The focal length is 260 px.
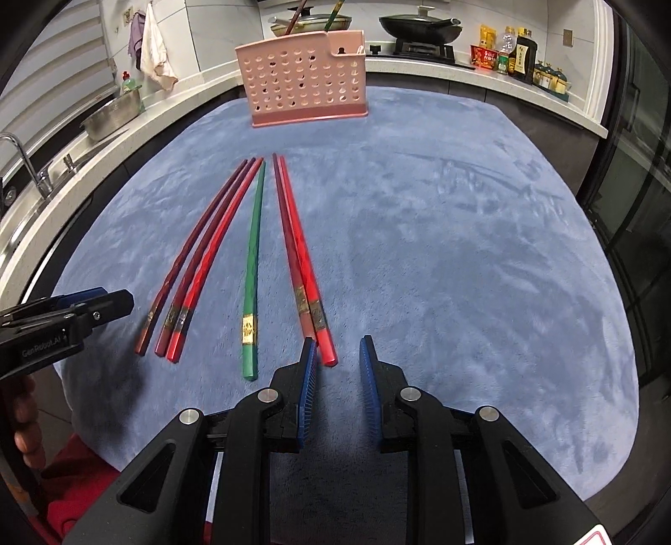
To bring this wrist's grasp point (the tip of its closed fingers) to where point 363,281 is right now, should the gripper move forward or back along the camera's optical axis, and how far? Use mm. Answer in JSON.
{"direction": "forward", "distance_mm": 36}

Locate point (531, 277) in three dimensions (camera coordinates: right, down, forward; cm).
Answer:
(14.5, -0.3, 15.4)

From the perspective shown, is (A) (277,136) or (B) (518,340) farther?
(A) (277,136)

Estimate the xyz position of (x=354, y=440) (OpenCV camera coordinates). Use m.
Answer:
(0.008, 0.078, 0.111)

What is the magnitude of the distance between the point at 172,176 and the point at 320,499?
39.5 centimetres

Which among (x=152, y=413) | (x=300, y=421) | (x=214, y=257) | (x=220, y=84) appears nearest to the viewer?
(x=300, y=421)

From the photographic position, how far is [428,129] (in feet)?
0.988

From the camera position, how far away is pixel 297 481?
10.0 centimetres

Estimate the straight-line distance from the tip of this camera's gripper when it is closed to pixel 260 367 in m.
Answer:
0.047

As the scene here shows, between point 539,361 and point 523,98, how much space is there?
0.830 metres

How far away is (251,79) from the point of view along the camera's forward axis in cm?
28.1

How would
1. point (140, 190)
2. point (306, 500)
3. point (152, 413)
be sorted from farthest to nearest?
1. point (140, 190)
2. point (152, 413)
3. point (306, 500)

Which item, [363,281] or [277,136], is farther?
[277,136]

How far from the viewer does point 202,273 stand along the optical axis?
0.178 metres

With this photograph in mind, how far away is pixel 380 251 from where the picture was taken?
17.9 cm

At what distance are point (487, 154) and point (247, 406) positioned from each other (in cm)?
35.0

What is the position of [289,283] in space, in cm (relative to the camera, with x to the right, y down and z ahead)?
(-3.1, 0.1, 17.0)

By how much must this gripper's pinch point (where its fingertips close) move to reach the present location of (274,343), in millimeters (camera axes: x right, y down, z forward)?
(-37, 0, 17)

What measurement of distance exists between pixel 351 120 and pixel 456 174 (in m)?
0.188

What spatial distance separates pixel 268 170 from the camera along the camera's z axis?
0.259 metres

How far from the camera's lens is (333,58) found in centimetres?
25.7

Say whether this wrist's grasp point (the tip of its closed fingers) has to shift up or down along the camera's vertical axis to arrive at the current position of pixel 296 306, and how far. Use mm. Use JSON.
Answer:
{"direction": "up", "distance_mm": 21}

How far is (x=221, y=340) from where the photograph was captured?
0.149m

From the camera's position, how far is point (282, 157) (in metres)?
0.271

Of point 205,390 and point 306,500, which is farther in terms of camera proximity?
point 205,390

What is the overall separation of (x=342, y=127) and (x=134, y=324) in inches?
13.28

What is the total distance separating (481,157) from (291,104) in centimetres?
27.7
